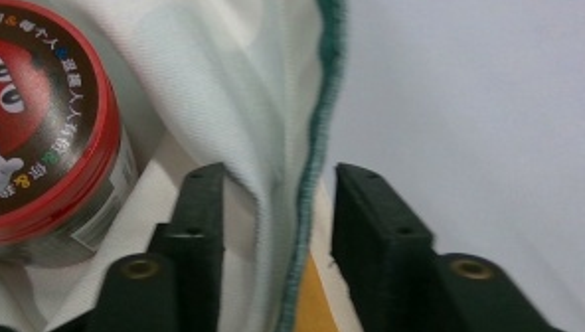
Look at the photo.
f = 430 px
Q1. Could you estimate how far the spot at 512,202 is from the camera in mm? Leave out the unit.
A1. 207

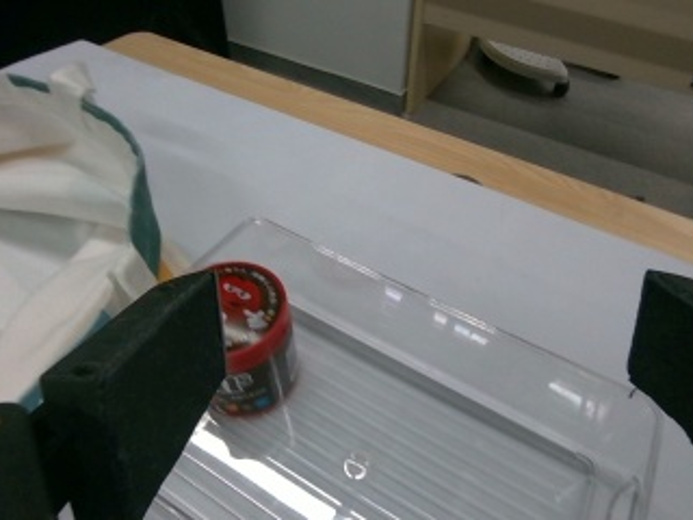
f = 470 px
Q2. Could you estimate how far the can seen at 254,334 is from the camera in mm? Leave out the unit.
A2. 247

